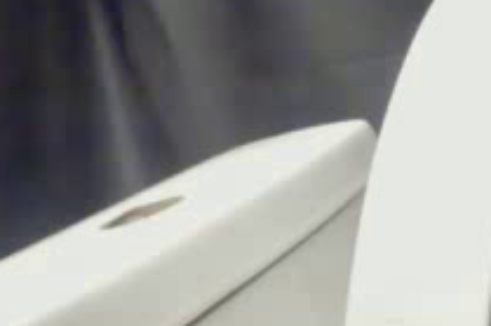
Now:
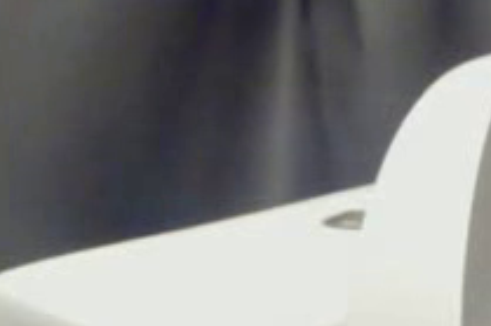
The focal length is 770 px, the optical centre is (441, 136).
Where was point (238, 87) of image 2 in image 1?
[79, 114]
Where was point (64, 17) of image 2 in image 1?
out of view
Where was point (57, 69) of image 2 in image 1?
out of view
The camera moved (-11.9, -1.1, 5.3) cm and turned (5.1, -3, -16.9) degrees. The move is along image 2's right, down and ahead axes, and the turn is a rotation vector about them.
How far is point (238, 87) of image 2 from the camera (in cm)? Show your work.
Match in image 1: (79, 114)
Lens distortion: too large to triangulate
Depth ≈ 58.5 cm
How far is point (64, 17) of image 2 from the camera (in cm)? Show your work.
Match in image 1: out of view, so can't triangulate
Depth ≈ 44.8 cm
